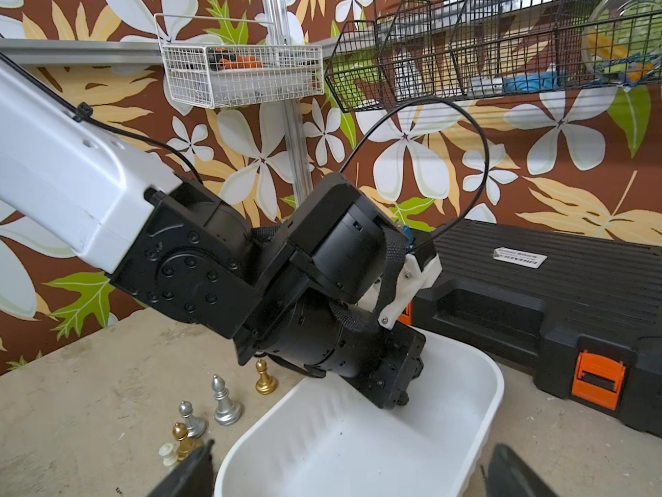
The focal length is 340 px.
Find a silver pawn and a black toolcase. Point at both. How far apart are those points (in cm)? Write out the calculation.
Silver pawn: pixel (195, 424), depth: about 37.4 cm
Black toolcase: pixel (600, 315), depth: about 35.0 cm
Gap across the image: about 43.8 cm
Depth gap = 37.4 - 35.0 = 2.4 cm
Straight-line distance = sqrt(gap across the image^2 + depth gap^2) = sqrt(43.8^2 + 2.4^2) = 43.9 cm
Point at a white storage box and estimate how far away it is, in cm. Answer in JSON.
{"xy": [345, 479], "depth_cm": 31.0}
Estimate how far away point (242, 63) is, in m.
0.593
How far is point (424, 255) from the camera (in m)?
0.319
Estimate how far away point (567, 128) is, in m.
0.507
